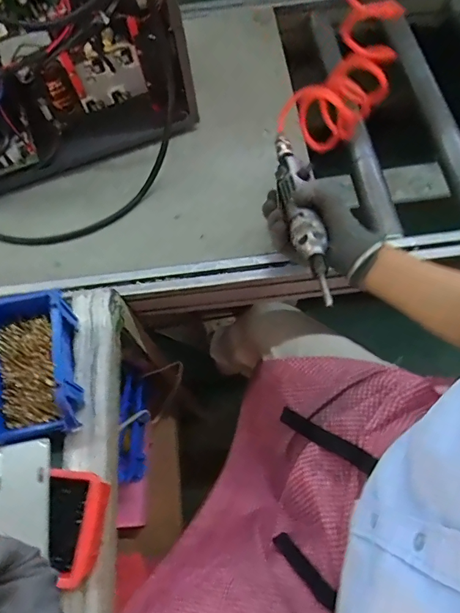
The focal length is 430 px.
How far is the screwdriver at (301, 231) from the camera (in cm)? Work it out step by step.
Opposite edges: (286, 137), (325, 306)
Physical size across the line of sight ≈ 21.9 cm
Size in pixels = √((325 - 286)² + (306 - 137)²) = 173 px
Distance from the camera = focal length · physical size / size in pixels = 430 · 21.9 / 173 = 54.4 cm
